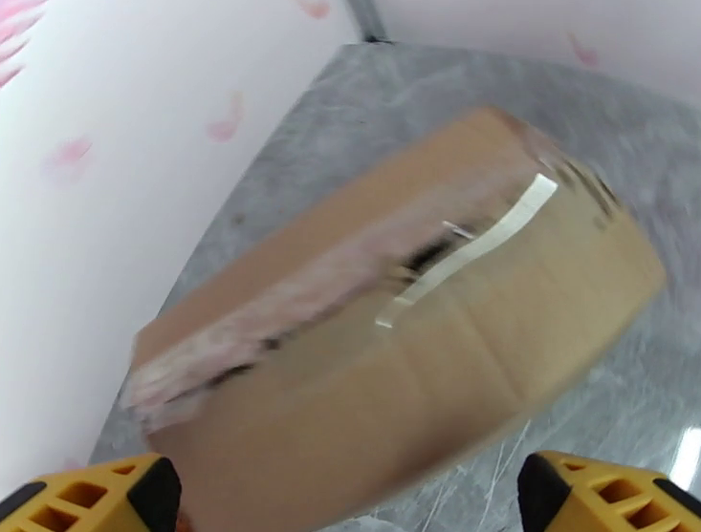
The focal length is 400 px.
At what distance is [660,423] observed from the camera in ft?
0.695

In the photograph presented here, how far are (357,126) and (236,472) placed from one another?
41.3 cm

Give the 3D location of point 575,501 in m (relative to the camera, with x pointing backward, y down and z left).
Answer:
(-0.061, 0.048, -0.046)

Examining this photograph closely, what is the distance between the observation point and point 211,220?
475 millimetres

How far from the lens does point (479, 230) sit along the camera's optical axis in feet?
0.500

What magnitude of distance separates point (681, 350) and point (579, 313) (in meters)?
0.213

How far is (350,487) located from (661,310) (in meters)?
0.286

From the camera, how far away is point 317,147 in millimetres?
471

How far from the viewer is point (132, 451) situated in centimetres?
36.3

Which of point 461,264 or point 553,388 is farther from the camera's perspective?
point 461,264

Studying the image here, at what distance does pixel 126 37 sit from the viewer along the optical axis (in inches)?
12.01

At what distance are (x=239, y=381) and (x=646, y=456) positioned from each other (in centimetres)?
28.6

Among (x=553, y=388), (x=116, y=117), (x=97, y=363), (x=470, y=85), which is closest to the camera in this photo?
(x=553, y=388)

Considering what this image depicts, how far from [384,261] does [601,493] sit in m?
0.119

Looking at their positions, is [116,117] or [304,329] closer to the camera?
[304,329]

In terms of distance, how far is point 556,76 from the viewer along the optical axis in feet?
1.322

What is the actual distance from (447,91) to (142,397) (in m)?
0.449

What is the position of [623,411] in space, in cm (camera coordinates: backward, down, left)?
(-23.0, 10.6, -20.4)

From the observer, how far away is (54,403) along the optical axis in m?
0.333

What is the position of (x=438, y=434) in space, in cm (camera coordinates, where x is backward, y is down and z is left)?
(-12.8, 5.8, -3.0)

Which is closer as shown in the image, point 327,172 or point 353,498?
point 353,498

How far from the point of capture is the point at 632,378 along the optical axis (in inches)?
9.37

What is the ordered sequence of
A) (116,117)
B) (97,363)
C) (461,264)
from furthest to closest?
1. (97,363)
2. (116,117)
3. (461,264)
